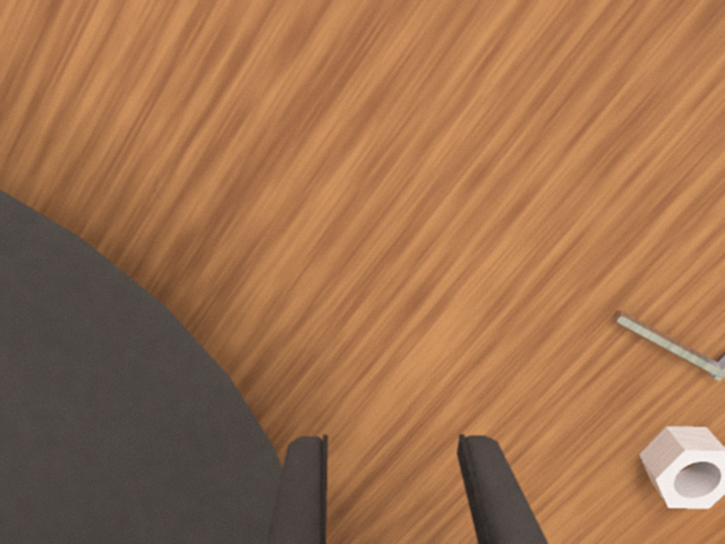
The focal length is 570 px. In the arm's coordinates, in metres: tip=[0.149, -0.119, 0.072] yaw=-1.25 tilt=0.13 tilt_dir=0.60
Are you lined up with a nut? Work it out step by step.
Nut: at (693, 478)
Spot straight below the gripper: (381, 305)
Gap right in the picture ≈ 0.089 m
Gap up in the picture ≈ -0.050 m
Picture right, in the arm's axes = (cos(yaw), sin(yaw)) = (cos(-1.25), sin(-1.25)) = (0.315, -0.949)
Picture up, in the arm's axes = (-sin(yaw), cos(yaw)) = (0.949, 0.315)
Move = gap right · picture right + gap up · picture up = 0.089 · (0.315, -0.949) + (-0.050) · (0.949, 0.315) = (-0.019, -0.100) m
New position = tip + move = (0.149, -0.119) + (-0.019, -0.100) = (0.130, -0.219) m
Distance to move = √((-0.019)² + (-0.100)²) = 0.102 m
Lined up (within 0.02 m)? 0.102 ≥ 0.02, so no
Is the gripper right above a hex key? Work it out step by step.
Hex key: at (671, 345)
Spot straight below the gripper: (381, 305)
Gap right in the picture ≈ 0.073 m
Gap up in the picture ≈ -0.008 m
Picture right, in the arm's axes = (cos(yaw), sin(yaw)) = (cos(-1.25), sin(-1.25)) = (0.315, -0.949)
Picture up, in the arm's axes = (-sin(yaw), cos(yaw)) = (0.949, 0.315)
Move = gap right · picture right + gap up · picture up = 0.073 · (0.315, -0.949) + (-0.008) · (0.949, 0.315) = (0.015, -0.072) m
New position = tip + move = (0.149, -0.119) + (0.015, -0.072) = (0.164, -0.191) m
Distance to move = √(0.015² + (-0.072)²) = 0.074 m
Lined up (within 0.02 m)? 0.074 ≥ 0.02, so no
